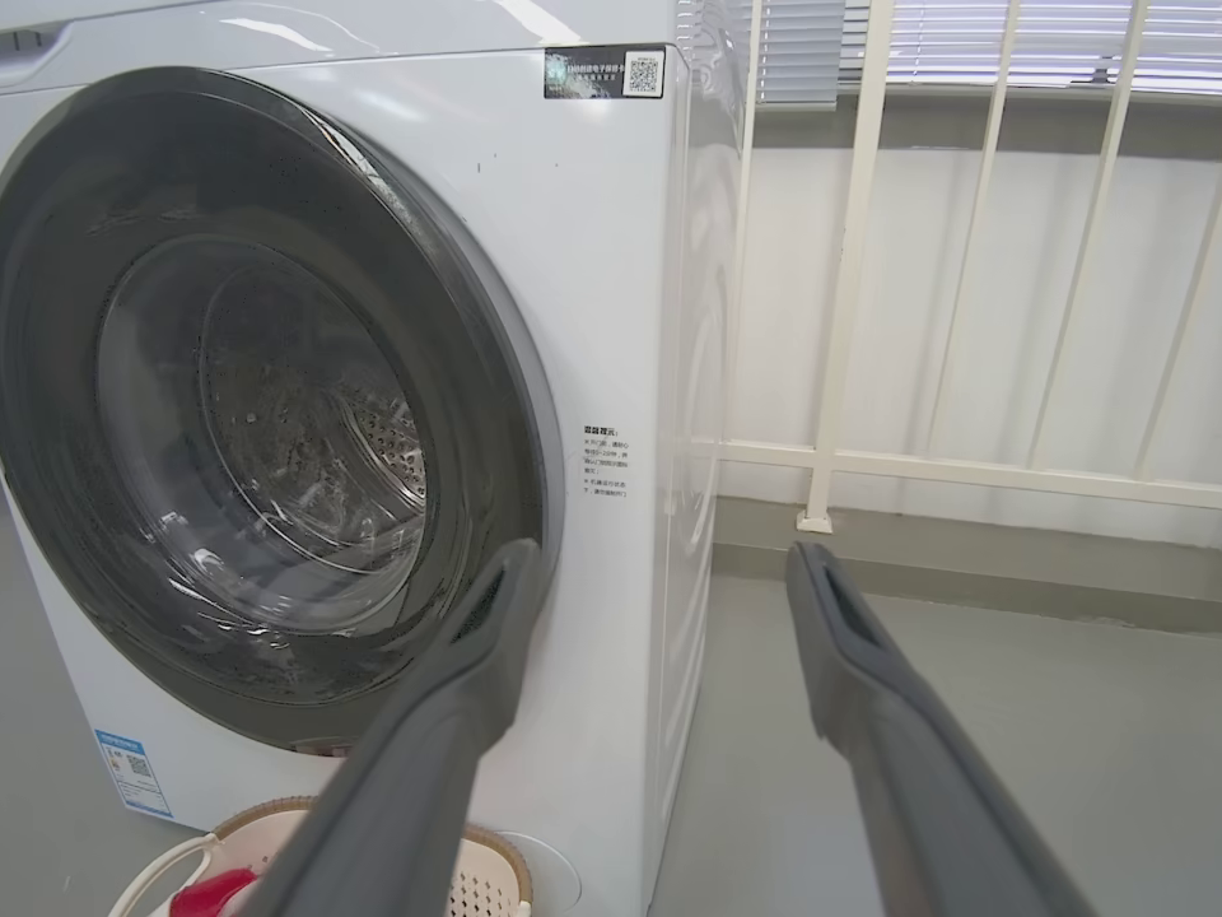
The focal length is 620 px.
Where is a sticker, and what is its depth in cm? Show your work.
Position in the image: (596, 71)
Opposite edges: (545, 71), (665, 71)
Span in the image = 665 - 545 = 120 px
Real span ~ 6.6 cm
Depth = focal length * real span / span in the image = 620 * 6.6 / 120 = 34.1 cm
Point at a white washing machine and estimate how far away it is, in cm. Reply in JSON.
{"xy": [330, 227], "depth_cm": 36.1}
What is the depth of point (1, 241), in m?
0.420
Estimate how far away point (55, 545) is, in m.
0.516
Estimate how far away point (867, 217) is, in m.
1.136
